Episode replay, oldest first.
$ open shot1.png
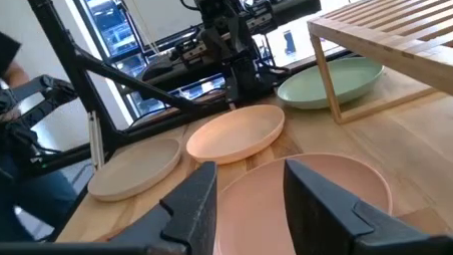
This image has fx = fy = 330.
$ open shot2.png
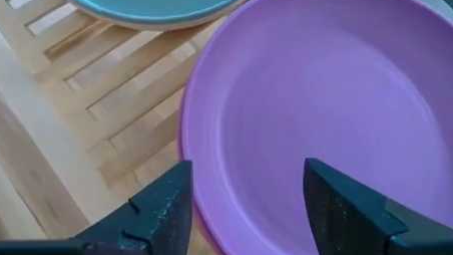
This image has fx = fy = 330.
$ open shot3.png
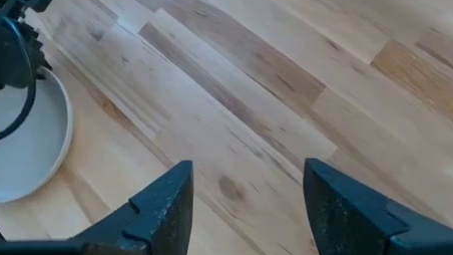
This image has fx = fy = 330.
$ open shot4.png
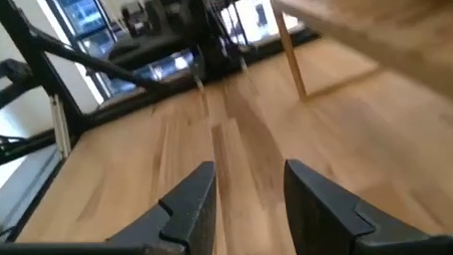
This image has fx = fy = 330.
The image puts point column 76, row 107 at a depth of 0.75 m.
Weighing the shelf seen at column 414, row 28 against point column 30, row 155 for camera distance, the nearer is the shelf seen at column 414, row 28.
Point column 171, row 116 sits 0.66 m from the camera.
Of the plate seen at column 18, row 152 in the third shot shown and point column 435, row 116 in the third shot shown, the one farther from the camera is the plate seen at column 18, row 152 in the third shot shown.
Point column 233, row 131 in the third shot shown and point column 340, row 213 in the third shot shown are 0.29 m apart.
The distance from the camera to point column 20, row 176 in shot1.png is 0.81 m.
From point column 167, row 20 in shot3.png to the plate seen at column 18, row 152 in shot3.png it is 0.27 m.
